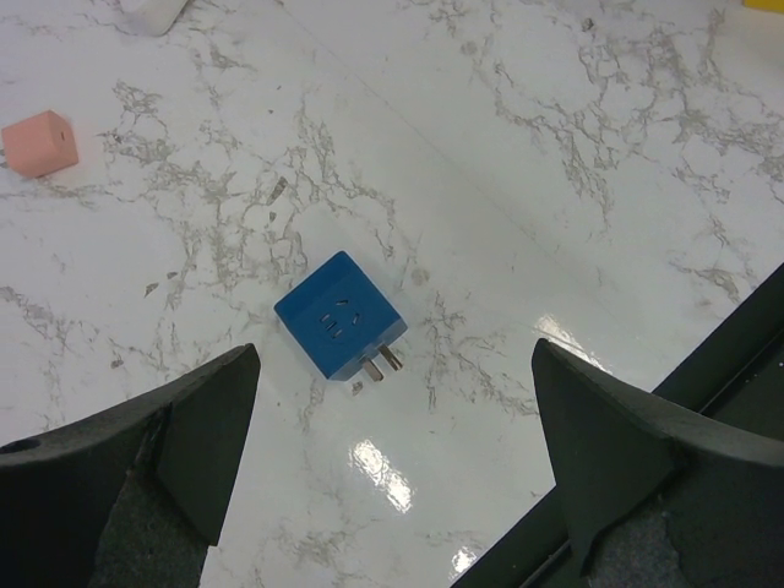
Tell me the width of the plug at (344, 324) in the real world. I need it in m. 0.058
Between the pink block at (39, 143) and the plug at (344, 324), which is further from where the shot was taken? pink block
